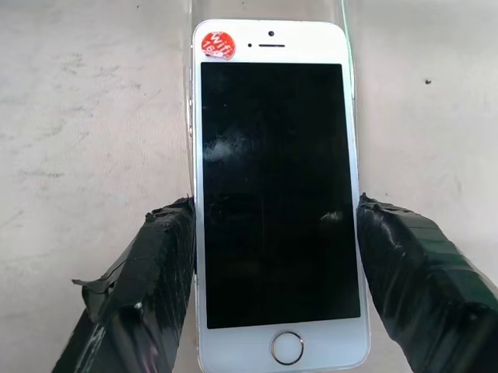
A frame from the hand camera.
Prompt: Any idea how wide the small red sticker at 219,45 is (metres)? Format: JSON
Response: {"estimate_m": 0.012}

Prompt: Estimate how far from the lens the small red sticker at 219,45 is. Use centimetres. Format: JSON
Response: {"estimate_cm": 10.8}

